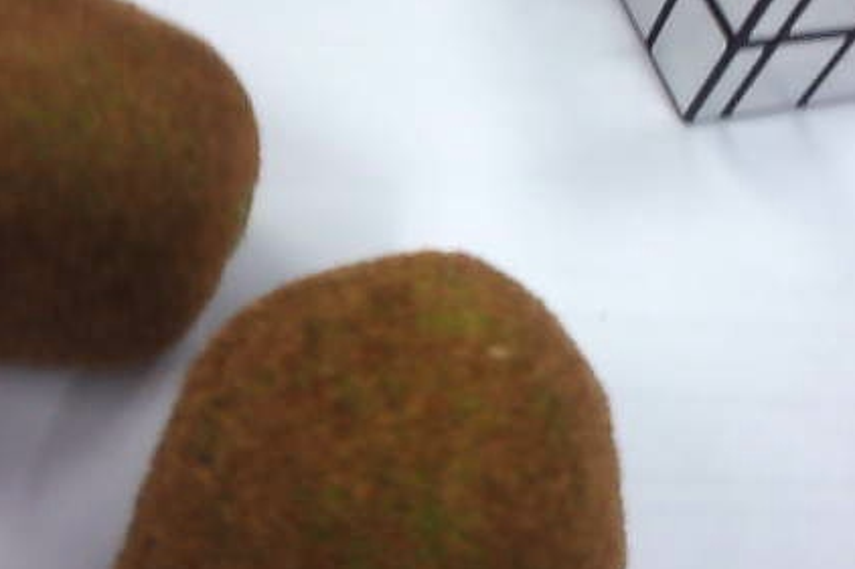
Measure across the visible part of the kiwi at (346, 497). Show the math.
True span ≈ 4.5 cm
Endpoints: (140, 497), (620, 497)
Apparent span = 620 - 140 = 480 px
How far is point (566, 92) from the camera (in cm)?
19.4
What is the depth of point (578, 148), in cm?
18.7
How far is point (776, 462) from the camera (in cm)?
15.9
